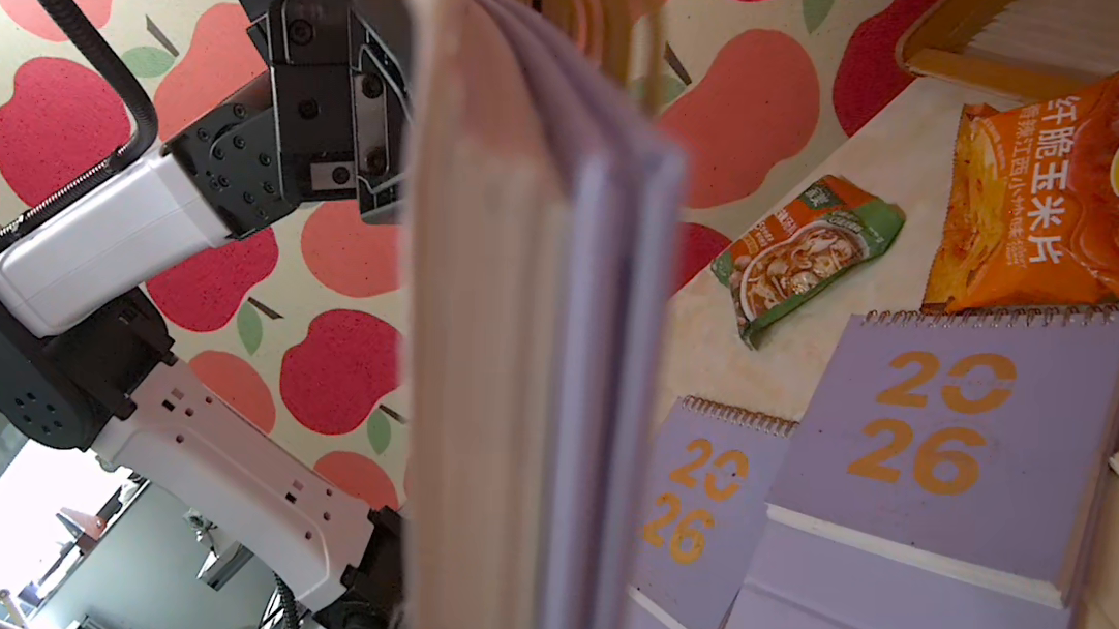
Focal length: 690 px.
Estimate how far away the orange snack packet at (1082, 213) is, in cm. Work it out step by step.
Real span ~ 10.6 cm
Edges: (1077, 303), (1091, 84)
Apparent span = sqrt((1091 - 1077)**2 + (303 - 84)**2) = 219 px
Distance from the camera = focal length * real span / apparent span = 690 * 10.6 / 219 = 33.4 cm
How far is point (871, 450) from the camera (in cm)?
38.1
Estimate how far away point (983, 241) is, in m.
0.403
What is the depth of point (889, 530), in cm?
34.4
